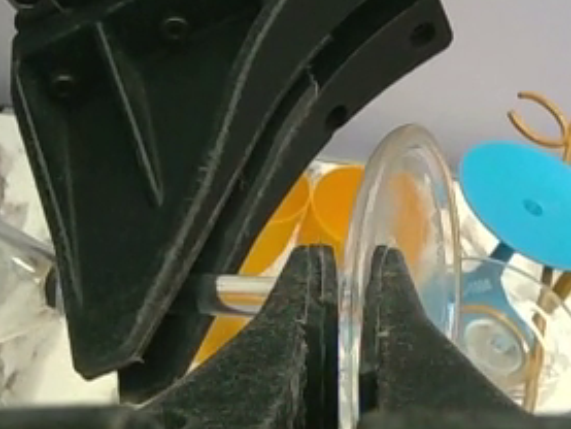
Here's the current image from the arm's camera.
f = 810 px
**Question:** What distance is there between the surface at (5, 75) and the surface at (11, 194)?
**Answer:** 15.5 centimeters.

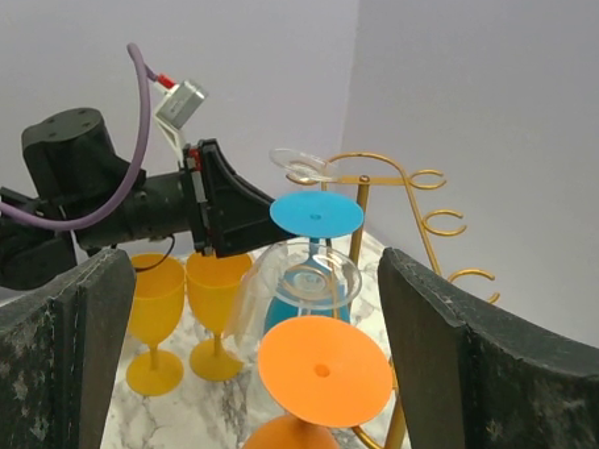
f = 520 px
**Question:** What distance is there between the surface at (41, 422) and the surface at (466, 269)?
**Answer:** 80.5 centimeters.

